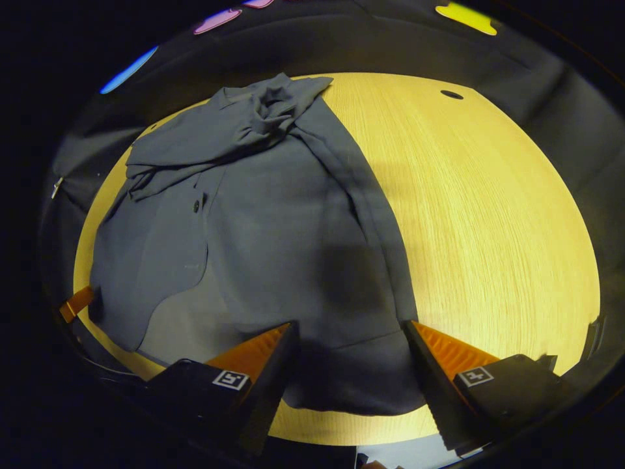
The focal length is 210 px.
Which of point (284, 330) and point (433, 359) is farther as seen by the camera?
point (284, 330)

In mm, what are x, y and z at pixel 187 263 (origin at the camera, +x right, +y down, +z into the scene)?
(-124, 30, 176)

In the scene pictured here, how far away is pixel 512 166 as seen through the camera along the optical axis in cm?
17.5

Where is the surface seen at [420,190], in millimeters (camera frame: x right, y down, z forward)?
(103, -50, 180)

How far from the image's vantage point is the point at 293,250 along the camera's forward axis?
0.163 meters

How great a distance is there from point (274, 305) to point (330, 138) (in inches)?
7.99

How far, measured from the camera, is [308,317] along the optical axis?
0.137 meters

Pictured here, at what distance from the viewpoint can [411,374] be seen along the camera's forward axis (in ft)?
0.325

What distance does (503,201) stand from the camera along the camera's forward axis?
0.511 feet

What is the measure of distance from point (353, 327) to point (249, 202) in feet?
0.501

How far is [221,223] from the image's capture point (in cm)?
18.7

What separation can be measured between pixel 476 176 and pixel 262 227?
239mm

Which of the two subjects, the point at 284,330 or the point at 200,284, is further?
the point at 200,284

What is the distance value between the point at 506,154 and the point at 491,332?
11.32 inches

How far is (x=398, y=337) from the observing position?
11.7cm

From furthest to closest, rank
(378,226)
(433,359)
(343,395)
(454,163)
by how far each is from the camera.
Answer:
(454,163)
(378,226)
(343,395)
(433,359)

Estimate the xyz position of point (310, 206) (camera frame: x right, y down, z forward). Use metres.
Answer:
(-0.002, -0.027, 0.180)

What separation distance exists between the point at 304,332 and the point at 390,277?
78 millimetres

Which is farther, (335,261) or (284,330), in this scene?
(335,261)

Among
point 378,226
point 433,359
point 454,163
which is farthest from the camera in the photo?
point 454,163

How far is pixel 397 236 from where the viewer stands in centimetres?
15.8

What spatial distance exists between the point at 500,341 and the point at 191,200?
0.347 meters

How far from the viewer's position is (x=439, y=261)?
0.477 feet
